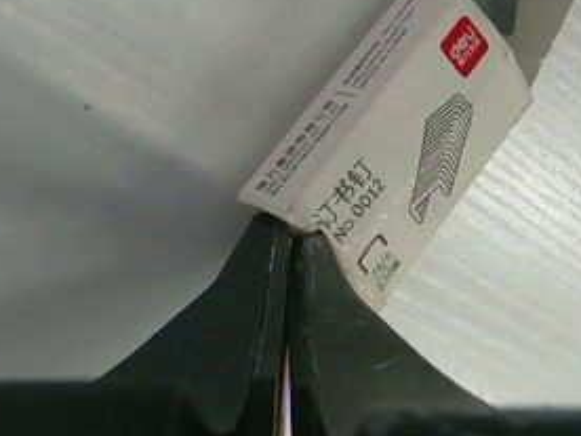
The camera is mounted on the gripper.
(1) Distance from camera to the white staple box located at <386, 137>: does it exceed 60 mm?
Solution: Yes
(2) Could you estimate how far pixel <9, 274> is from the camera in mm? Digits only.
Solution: 128
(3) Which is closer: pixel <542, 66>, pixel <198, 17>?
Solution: pixel <198, 17>
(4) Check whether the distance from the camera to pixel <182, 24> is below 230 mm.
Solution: Yes
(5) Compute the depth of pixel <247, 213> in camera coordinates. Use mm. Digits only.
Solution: 149
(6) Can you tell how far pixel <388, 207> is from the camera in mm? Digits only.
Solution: 144
